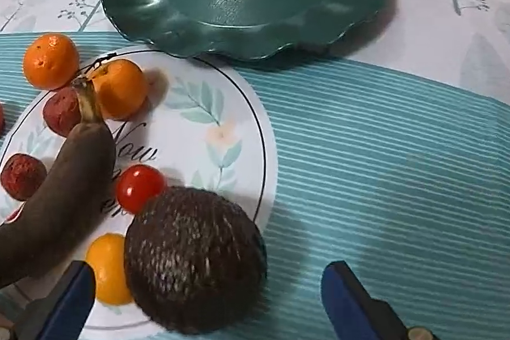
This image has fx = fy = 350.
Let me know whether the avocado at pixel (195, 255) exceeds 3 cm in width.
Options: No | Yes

Yes

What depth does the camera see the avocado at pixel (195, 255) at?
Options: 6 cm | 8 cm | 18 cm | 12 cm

12 cm

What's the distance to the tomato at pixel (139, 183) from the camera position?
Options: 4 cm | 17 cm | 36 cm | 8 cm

17 cm

